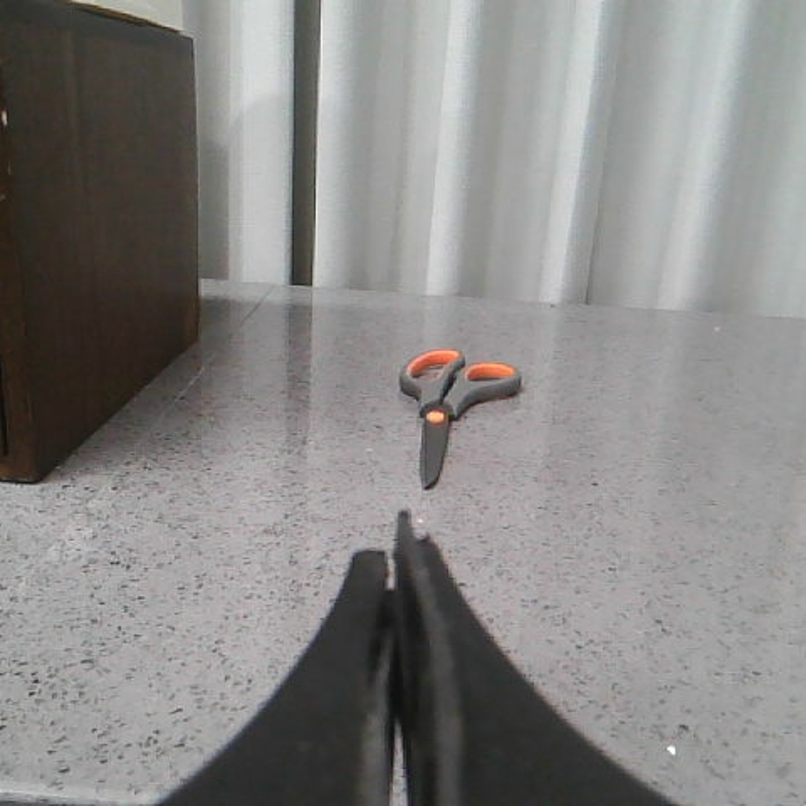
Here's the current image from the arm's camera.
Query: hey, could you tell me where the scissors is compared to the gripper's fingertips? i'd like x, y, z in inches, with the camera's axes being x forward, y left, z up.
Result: (16.3, -1.5, 1.2)
